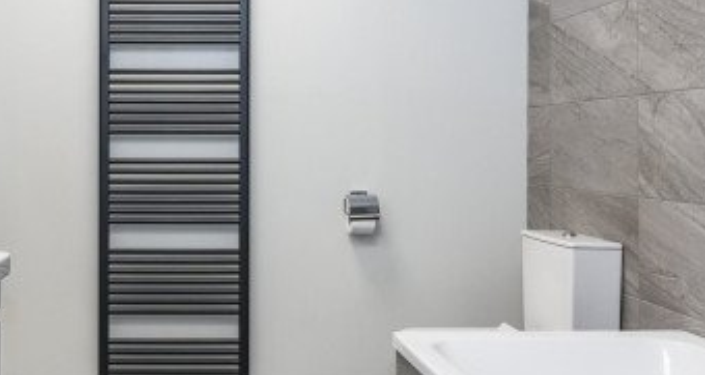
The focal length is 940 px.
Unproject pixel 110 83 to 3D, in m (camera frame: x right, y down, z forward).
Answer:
(-0.94, -0.41, 3.60)

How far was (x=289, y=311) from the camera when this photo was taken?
376 centimetres

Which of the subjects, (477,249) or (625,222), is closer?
(625,222)

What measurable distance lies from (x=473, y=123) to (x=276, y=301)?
3.46 ft

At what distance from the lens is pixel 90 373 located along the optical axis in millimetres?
3625

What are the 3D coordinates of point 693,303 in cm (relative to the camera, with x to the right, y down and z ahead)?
(90, 32, 275)

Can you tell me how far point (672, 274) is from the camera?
2863mm

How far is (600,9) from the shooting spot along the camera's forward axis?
3355 millimetres

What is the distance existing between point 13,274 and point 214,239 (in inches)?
32.4

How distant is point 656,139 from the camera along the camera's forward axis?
2964 millimetres

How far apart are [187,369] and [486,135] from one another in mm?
1510

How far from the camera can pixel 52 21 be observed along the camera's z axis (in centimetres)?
360

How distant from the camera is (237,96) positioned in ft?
12.1

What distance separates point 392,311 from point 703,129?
1510mm

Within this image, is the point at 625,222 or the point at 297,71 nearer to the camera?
the point at 625,222

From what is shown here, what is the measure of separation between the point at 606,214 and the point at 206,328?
4.99 feet

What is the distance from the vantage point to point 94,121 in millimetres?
3620

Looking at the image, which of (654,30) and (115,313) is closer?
(654,30)

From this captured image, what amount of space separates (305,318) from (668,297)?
1.41 meters

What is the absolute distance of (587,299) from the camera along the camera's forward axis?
3.12m

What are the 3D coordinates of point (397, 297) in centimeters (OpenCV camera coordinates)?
(17, 44, 385)
